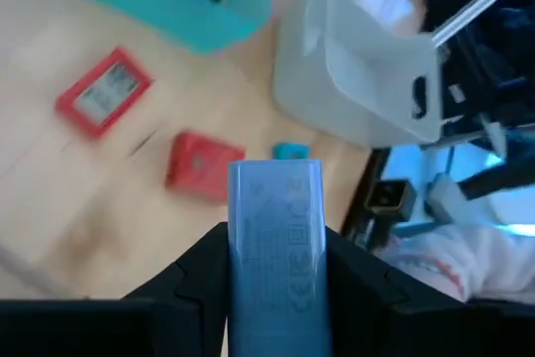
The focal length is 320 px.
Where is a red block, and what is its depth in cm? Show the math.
Position in the image: (201, 155)
Endpoints: (196, 194), (211, 138)
Size in pixels = sqrt((211 - 196)**2 + (194 - 138)**2) = 58 px
True size ~ 4.6 cm
Depth = focal length * true size / size in pixels = 320 * 4.6 / 58 = 25.4 cm
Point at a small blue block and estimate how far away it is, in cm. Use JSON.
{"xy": [287, 150], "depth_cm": 31.9}
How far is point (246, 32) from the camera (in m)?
0.250
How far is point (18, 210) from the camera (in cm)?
19.8
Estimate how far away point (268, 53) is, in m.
0.339
